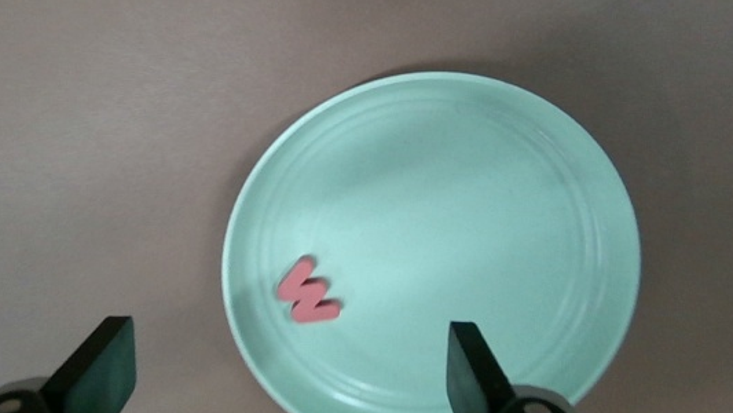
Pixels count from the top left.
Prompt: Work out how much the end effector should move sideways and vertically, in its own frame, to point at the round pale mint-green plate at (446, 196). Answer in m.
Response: right 0.071 metres / up 0.028 metres

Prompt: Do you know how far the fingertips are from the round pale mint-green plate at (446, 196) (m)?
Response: 0.133 metres

